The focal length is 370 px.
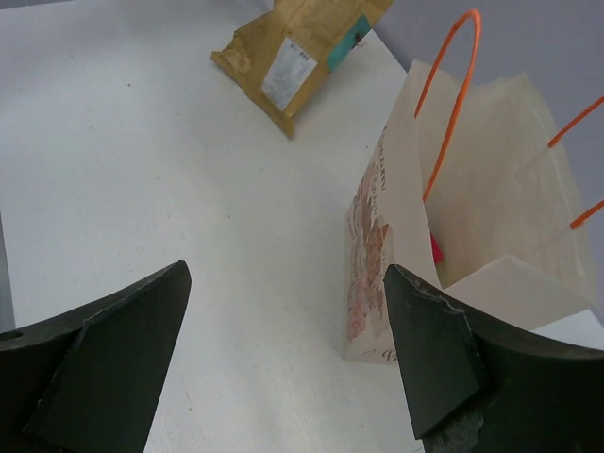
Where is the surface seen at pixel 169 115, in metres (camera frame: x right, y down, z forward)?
(-0.214, -0.188, 0.592)

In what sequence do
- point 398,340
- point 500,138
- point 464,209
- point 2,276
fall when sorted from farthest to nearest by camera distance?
1. point 2,276
2. point 464,209
3. point 500,138
4. point 398,340

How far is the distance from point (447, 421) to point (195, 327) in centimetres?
39.9

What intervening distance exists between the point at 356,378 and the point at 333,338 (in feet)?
0.178

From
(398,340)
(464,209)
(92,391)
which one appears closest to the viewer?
(92,391)

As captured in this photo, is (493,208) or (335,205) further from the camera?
(335,205)

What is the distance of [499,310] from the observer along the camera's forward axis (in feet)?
0.811

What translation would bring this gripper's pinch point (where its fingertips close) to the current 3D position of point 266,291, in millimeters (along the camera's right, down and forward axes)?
(-40, 60, 330)

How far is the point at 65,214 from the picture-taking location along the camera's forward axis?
494 mm

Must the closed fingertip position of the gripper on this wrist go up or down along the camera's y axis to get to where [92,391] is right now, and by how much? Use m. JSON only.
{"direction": "down", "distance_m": 0.019}

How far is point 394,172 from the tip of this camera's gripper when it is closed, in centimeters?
19.6

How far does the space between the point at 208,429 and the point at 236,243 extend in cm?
22.7

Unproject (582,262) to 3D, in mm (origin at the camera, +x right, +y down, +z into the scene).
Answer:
(185, 20, 240)

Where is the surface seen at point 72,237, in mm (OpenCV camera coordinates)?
(-302, 7, 480)

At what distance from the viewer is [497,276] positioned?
23.3 centimetres

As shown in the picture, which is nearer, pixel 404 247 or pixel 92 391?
pixel 92 391

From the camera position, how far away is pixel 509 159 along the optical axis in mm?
338

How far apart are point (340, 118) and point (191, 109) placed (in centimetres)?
24.9

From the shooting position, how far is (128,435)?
100 mm

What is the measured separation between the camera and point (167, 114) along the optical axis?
593 mm

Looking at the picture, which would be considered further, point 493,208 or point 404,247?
point 493,208

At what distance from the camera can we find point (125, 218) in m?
0.501

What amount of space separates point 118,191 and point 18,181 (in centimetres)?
13.6

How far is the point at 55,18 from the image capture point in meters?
0.667

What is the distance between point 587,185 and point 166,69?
0.671 m

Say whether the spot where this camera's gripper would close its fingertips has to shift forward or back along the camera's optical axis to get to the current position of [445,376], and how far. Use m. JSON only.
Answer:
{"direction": "back", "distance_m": 0.058}

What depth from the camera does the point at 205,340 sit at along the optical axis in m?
0.441
